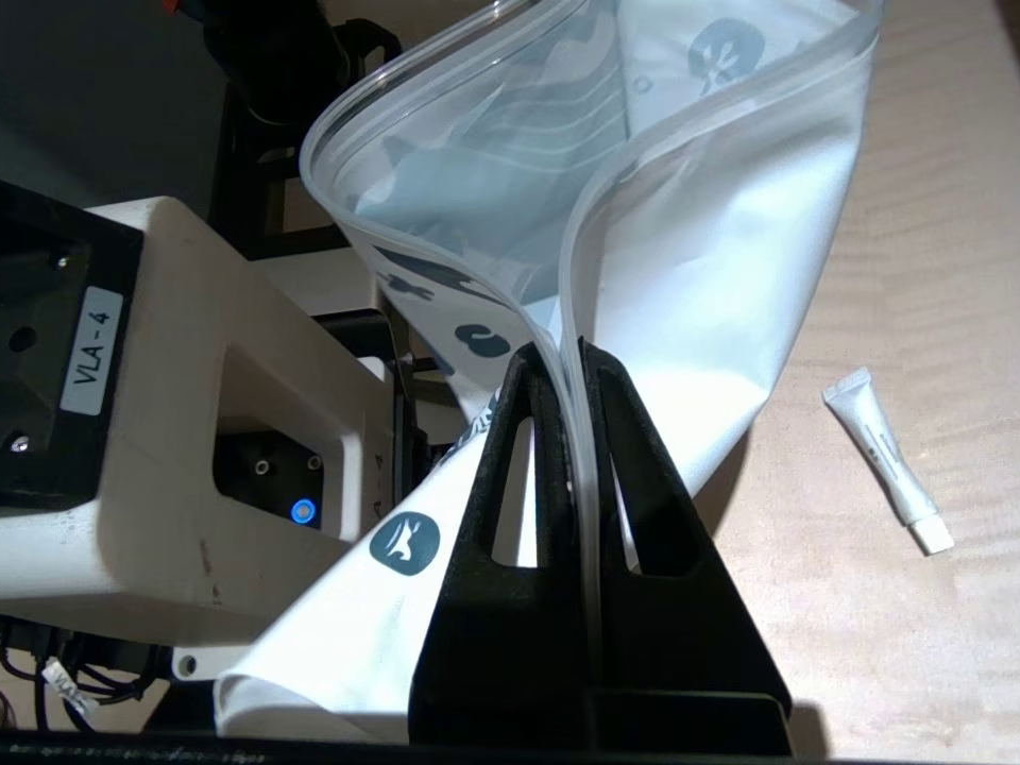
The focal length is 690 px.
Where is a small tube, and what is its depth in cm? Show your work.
Location: (849, 396)
Edge pixels: (842, 379), (931, 554)
Apparent span = sqrt((931 - 842)**2 + (554 - 379)**2) = 196 px
Actual span ~ 7.2 cm
Depth = focal length * actual span / apparent span = 690 * 7.2 / 196 = 25.3 cm
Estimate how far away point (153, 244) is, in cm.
23.0
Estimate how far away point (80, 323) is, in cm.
20.3
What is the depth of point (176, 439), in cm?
23.1
